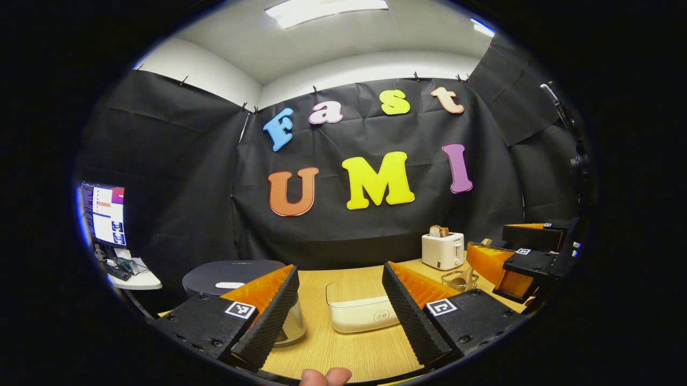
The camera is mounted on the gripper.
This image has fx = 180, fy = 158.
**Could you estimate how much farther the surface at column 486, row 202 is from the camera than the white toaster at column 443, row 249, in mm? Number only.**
105

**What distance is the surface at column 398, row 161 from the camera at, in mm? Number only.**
748

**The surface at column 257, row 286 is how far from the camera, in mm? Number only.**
96

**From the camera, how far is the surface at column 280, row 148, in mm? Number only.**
950

